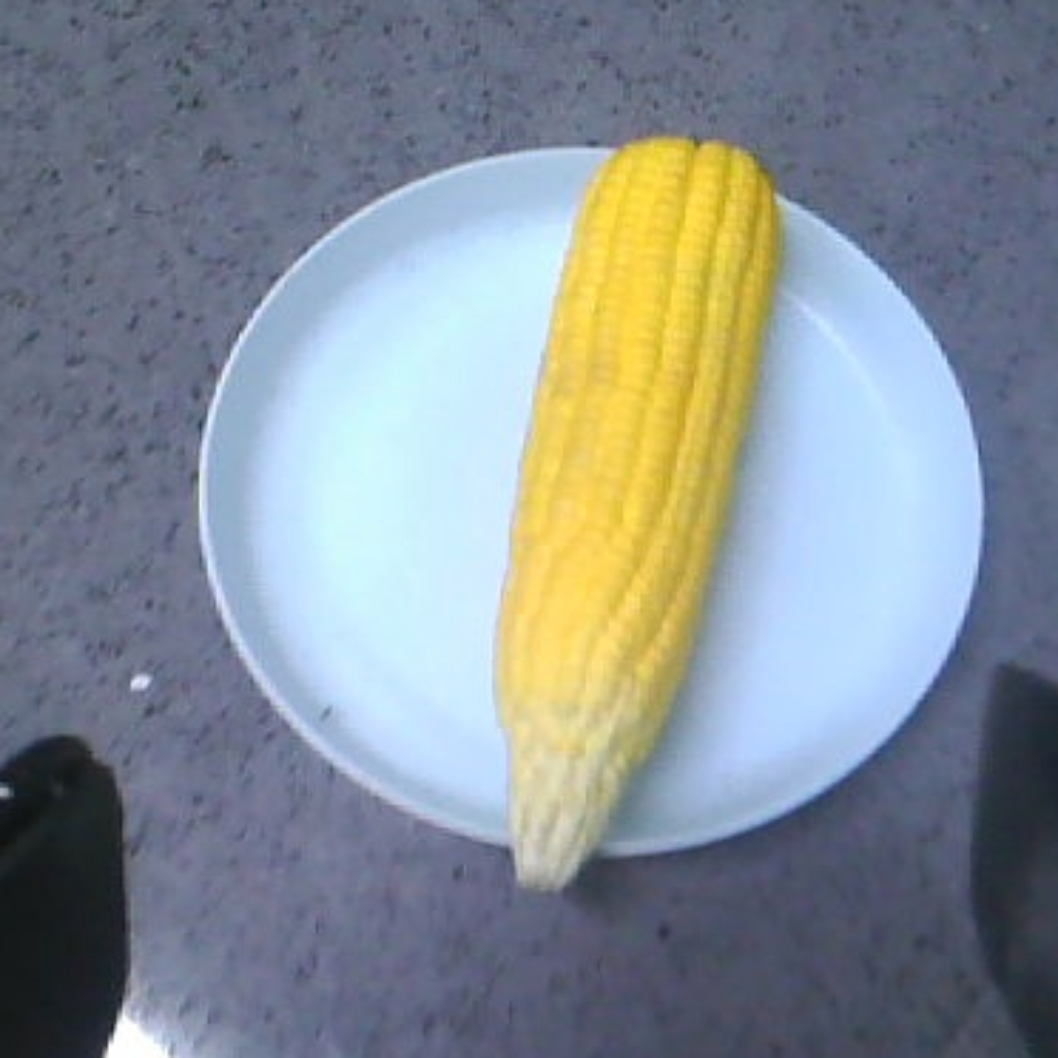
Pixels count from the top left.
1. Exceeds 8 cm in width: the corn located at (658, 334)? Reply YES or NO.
NO
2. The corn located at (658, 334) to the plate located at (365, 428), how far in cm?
8 cm
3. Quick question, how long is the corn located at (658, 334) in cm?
18 cm
